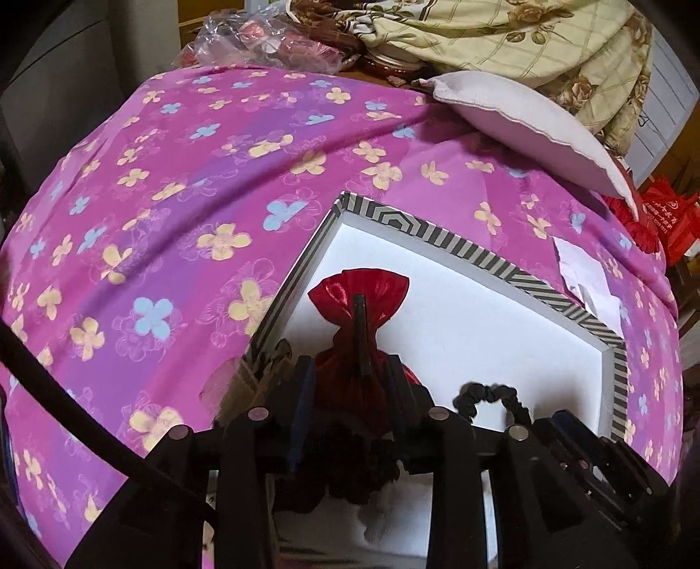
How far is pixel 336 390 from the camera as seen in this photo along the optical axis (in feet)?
0.476

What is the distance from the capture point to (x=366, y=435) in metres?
0.133

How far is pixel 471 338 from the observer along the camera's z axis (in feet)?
0.612

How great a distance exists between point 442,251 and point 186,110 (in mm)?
422

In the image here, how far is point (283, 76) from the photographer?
14.76 inches

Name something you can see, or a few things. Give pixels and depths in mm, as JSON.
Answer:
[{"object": "bed", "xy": [175, 175], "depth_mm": 228}, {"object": "red satin bow", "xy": [359, 302], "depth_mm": 169}]

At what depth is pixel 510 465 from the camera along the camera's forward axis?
0.169 ft

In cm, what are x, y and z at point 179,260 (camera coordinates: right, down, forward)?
(-13.7, -2.7, 18.3)

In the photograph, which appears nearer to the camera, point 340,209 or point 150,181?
point 340,209

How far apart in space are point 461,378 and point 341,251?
0.129 m

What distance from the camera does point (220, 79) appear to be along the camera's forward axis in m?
0.352

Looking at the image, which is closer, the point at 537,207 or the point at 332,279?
the point at 332,279

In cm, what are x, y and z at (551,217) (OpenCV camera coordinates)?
(27.0, -10.2, 27.7)

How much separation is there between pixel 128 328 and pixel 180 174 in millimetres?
174

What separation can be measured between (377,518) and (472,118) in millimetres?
421

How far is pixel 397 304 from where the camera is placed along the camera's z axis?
0.601ft

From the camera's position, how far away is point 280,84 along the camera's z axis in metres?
0.349

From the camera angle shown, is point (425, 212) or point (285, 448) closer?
point (285, 448)
